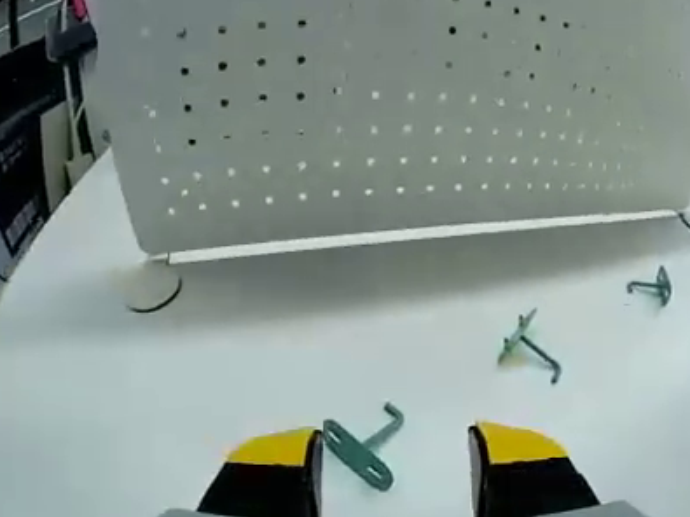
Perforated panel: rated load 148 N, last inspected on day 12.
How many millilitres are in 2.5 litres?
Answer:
2500 mL
The spot at pixel column 664, row 55 is how far from the white perforated mounting plate at column 414, row 56 (millimetres)?
Answer:
296 mm.
The spot at pixel column 177, row 414 and the spot at pixel column 358, row 102: distance (millimetres)?
Answer:
231 mm.
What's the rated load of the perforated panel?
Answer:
148 N
what is distance of the spot at pixel column 593, row 75 to the camera
Use millimetres.
Answer:
247 mm.
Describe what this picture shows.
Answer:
Open gripper jaws with yellow and black tips reach over a white table with three green hooks lying on it, in front of an upright perforated panel.
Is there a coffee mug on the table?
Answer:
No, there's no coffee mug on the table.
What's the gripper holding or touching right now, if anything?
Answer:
Nothing, the jaws are open
What is the Euclidean distance between the spot at pixel column 182, row 48 and the spot at pixel column 507, row 199 (millimetres)?
Answer:
298 mm.
